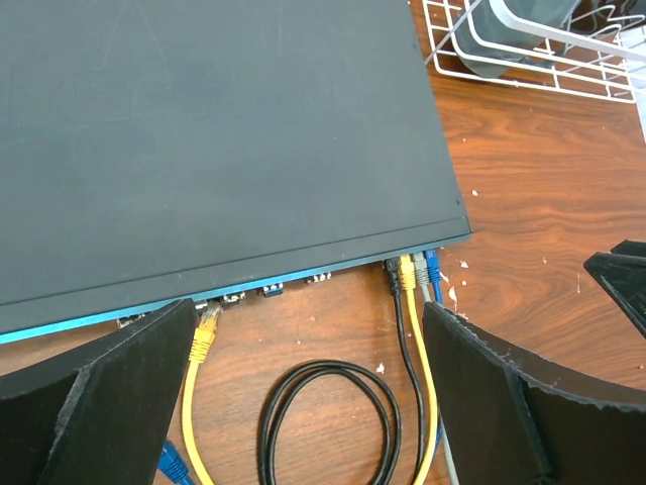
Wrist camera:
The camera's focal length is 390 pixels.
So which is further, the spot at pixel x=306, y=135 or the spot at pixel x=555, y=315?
the spot at pixel x=555, y=315

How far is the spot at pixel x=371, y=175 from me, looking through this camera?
324 mm

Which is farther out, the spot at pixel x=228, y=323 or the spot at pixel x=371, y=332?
the spot at pixel x=371, y=332

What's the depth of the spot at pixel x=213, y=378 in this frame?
288 mm

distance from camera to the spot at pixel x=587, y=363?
454 mm

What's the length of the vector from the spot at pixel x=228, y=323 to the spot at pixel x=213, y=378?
41 mm

